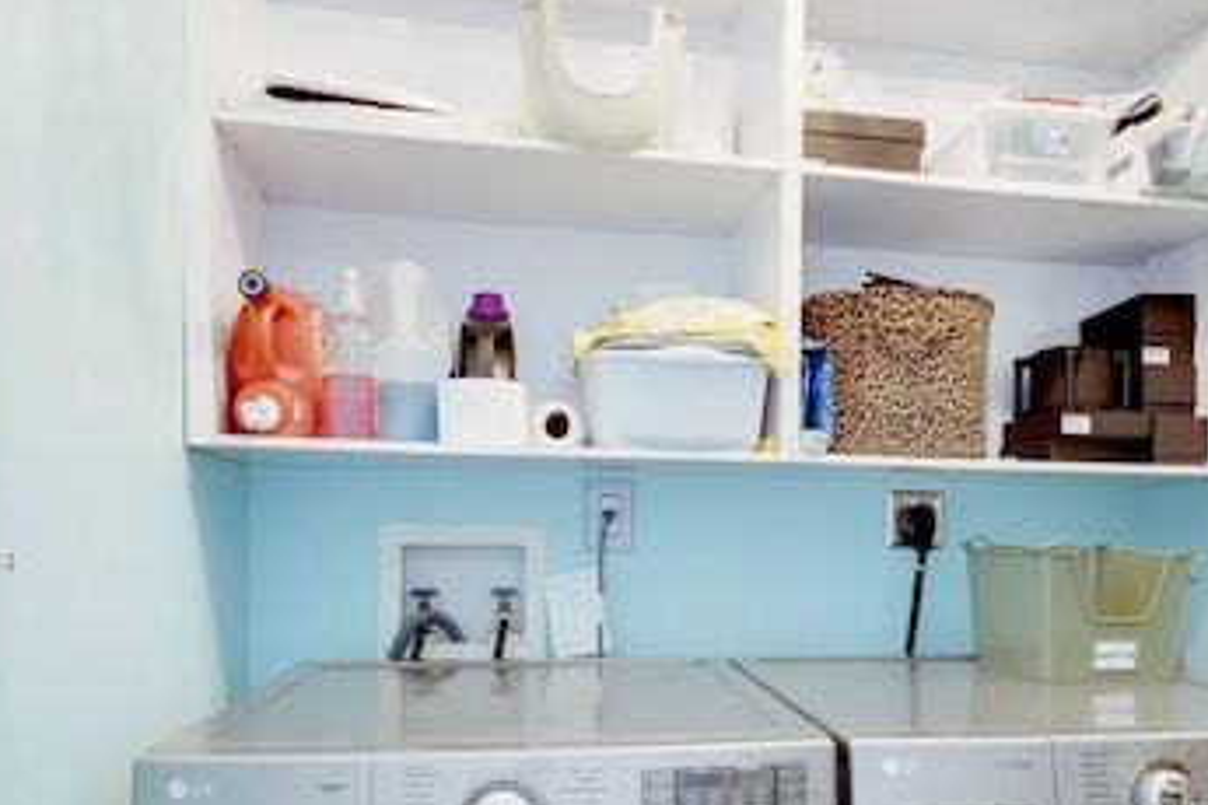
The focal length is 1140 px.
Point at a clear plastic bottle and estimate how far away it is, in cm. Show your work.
Pixel: (351, 369)
Edges: (348, 435), (355, 271)
Span in pixels = √((355 - 348)² + (435 - 271)²) = 164 px
Real span ≈ 23.8 cm
Depth = focal length · real span / span in pixels = 1140 · 23.8 / 164 = 165.4 cm
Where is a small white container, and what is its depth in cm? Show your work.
Pixel: (674, 397)
Edges: (582, 393), (761, 400)
Span in pixels = √((761 - 582)² + (400 - 393)²) = 179 px
Real span ≈ 25.4 cm
Depth = focal length · real span / span in pixels = 1140 · 25.4 / 179 = 161.8 cm
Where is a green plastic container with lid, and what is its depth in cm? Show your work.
Pixel: (1080, 610)
Edges: (971, 596), (1181, 617)
Span in pixels = √((1181 - 971)² + (617 - 596)²) = 211 px
Real span ≈ 30.6 cm
Depth = focal length · real span / span in pixels = 1140 · 30.6 / 211 = 165.3 cm
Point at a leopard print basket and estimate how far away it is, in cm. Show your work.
Pixel: (905, 369)
Edges: (845, 292), (975, 456)
Span in pixels = √((975 - 845)² + (456 - 292)²) = 209 px
Real span ≈ 32.1 cm
Depth = focal length · real span / span in pixels = 1140 · 32.1 / 209 = 175.1 cm
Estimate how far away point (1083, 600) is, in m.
1.622
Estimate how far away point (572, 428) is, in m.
1.678
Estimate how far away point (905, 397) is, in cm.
174.3
